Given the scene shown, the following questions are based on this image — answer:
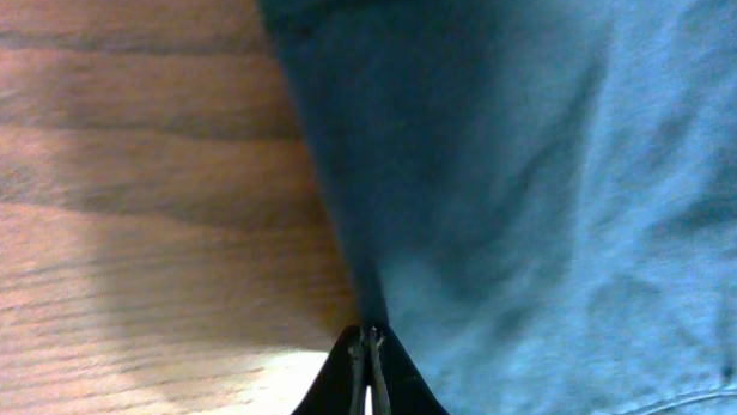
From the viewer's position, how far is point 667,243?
102 millimetres

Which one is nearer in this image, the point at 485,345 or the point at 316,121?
the point at 316,121

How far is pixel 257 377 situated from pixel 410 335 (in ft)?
0.131

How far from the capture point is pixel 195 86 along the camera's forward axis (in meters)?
0.078

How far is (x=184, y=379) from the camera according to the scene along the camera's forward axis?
9.3 centimetres

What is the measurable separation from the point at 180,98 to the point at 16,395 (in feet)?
0.254

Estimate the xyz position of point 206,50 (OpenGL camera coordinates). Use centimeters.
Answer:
(-3.2, 3.1, -7.6)

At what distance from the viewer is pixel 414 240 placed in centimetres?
9.2

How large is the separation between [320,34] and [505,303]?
0.254 ft

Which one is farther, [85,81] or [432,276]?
[432,276]

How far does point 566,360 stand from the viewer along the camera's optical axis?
0.354 ft

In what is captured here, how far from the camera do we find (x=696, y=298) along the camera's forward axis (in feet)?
0.352

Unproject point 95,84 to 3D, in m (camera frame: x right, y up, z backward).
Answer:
(-0.053, 0.024, -0.075)

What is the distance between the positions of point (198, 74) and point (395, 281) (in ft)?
0.205

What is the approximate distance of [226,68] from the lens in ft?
0.256

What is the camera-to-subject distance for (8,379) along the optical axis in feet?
0.282

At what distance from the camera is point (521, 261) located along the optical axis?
0.097m

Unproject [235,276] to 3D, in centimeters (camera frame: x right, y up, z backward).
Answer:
(-3.1, -1.6, -8.9)

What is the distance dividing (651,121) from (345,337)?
0.089 m

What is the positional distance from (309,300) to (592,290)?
0.074m
